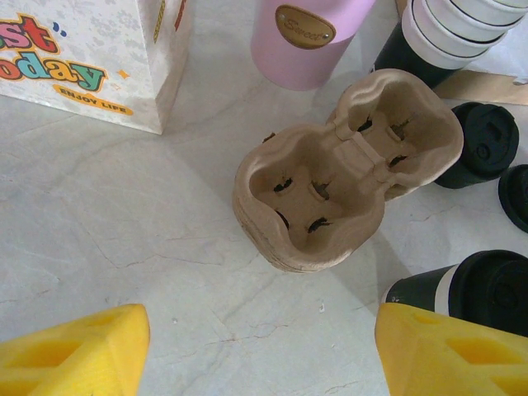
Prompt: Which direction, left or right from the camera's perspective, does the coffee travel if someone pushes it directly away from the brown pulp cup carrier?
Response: Right

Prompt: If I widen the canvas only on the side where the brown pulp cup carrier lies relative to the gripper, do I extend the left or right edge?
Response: Right

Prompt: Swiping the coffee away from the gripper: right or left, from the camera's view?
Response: Right

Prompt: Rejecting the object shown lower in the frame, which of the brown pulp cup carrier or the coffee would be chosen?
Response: The brown pulp cup carrier

